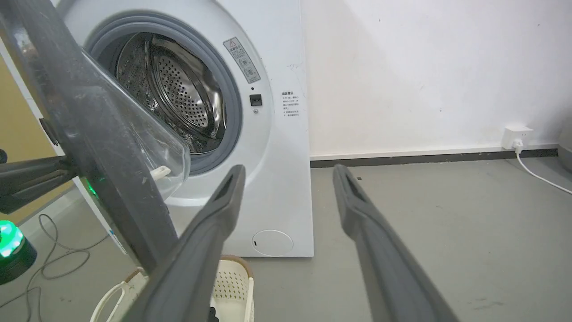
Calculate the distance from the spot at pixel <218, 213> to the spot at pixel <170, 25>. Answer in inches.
16.6 inches
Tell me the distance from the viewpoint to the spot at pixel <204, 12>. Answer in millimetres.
361 millimetres
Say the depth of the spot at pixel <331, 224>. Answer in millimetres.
763 millimetres
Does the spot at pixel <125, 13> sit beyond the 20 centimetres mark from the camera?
Yes
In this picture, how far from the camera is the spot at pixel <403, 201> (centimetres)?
82.4 centimetres
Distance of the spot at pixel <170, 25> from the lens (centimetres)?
37.4 centimetres
